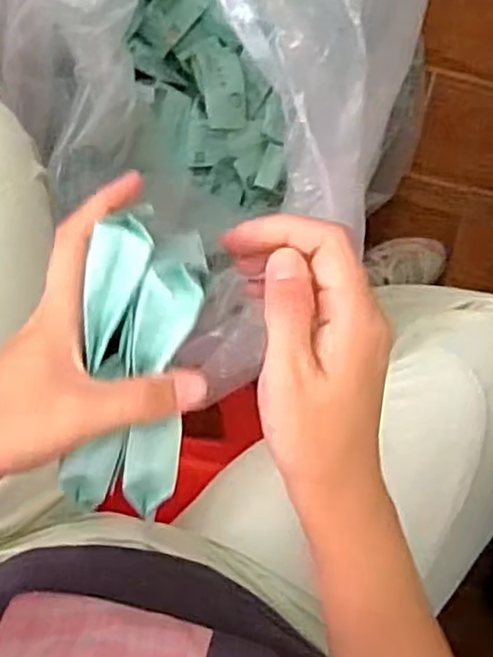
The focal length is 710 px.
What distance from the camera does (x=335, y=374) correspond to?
11.41 inches

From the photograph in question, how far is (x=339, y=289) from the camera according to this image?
301mm

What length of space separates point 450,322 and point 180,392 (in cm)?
37.9

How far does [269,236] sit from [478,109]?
953 millimetres

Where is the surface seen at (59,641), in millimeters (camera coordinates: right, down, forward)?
(-89, 148, 315)

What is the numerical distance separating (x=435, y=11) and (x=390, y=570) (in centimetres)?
101.7

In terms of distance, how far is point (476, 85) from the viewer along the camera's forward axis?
1150 millimetres

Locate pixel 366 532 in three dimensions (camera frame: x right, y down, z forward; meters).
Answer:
(0.050, 0.089, 0.309)

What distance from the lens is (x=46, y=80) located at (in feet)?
2.434

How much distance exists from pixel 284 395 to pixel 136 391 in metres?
0.061

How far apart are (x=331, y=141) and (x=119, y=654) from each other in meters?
0.427

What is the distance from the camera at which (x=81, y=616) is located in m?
0.333

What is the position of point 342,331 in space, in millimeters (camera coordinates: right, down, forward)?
(37, 2, 294)

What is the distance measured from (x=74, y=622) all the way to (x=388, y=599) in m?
0.149

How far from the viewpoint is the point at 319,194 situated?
0.553m

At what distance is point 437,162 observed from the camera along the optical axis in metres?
1.206

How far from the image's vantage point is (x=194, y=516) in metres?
0.549

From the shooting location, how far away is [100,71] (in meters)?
0.704
